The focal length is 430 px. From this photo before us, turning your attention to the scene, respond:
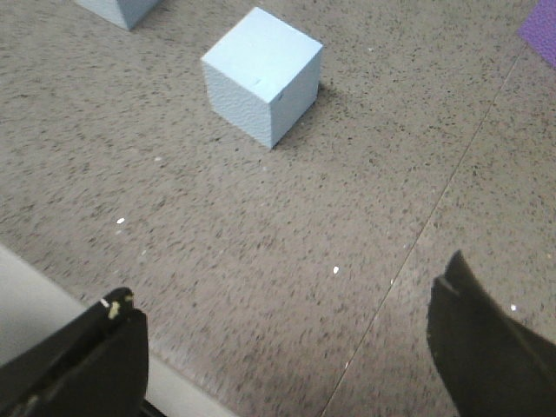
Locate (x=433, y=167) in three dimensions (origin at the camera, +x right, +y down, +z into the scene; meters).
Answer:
(0.120, -0.024, 0.325)

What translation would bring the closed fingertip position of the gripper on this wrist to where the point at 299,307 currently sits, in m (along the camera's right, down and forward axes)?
(0.013, 0.039, 0.164)

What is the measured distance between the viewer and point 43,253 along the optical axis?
29.3 cm

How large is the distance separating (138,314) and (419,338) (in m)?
0.213

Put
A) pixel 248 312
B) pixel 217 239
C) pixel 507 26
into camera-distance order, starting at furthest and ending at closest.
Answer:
1. pixel 507 26
2. pixel 217 239
3. pixel 248 312

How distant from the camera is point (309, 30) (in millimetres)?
379

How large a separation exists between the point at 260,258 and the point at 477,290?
199mm

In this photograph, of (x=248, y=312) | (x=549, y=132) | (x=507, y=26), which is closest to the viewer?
(x=248, y=312)

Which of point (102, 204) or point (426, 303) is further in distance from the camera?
point (102, 204)

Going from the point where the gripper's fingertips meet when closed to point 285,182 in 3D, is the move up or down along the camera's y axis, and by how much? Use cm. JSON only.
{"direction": "up", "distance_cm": 4.4}

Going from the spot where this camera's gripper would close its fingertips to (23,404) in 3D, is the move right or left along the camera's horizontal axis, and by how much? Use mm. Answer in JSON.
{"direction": "left", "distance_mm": 42}

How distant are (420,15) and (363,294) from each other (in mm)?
262

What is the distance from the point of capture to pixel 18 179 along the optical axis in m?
0.316

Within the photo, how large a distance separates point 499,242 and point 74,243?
0.295m

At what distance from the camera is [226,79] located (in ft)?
0.939

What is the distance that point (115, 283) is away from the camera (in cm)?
28.5

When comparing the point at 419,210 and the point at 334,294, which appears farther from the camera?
the point at 419,210

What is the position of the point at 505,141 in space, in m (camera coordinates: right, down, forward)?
(0.179, -0.045, 0.336)

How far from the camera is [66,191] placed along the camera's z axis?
0.312 metres

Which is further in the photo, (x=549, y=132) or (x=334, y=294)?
(x=549, y=132)

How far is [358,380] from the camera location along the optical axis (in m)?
0.263

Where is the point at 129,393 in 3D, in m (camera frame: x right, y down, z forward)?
(-0.036, 0.048, 0.106)

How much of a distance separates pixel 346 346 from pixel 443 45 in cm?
26.8

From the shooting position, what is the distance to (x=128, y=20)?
1.212ft

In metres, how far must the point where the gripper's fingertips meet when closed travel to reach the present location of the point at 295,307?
0.169

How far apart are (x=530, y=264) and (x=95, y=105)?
342mm

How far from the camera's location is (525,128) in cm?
34.1
